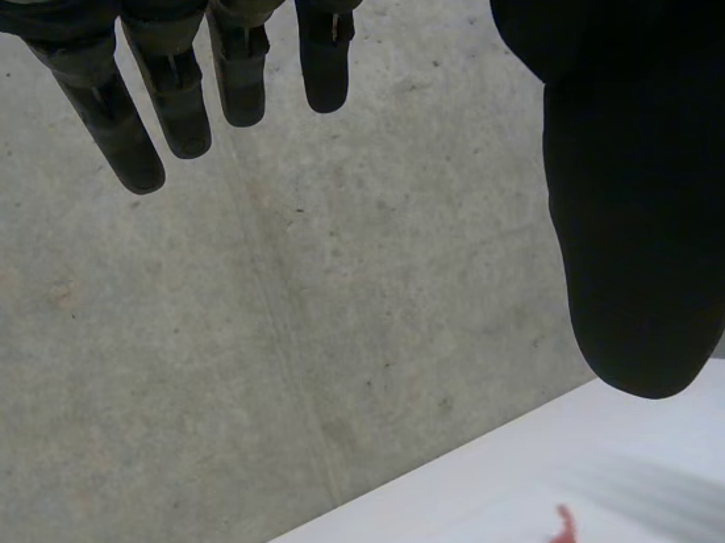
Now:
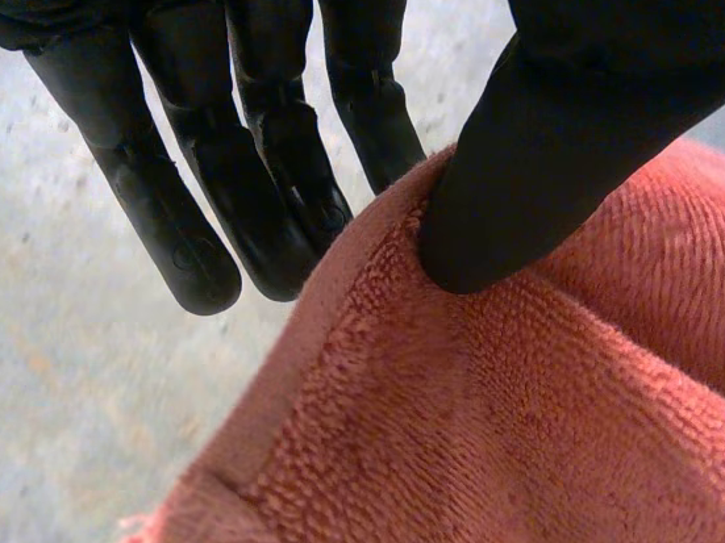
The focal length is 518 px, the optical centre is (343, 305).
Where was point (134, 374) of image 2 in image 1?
[21, 214]
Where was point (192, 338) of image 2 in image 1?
[97, 201]
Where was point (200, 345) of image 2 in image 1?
[103, 211]
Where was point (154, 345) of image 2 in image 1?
[53, 193]
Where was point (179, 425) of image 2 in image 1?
[52, 283]
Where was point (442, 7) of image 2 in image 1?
out of view
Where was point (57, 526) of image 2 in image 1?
out of view
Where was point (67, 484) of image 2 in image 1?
out of view
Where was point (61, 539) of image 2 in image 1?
out of view
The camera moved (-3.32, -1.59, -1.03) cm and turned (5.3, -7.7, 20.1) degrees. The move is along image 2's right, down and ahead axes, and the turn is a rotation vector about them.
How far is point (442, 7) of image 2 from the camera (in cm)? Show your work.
Match in image 1: out of view, so can't triangulate
Depth ≈ 88.8 cm
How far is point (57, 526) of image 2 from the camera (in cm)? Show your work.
Match in image 1: out of view, so can't triangulate
Depth ≈ 62.4 cm
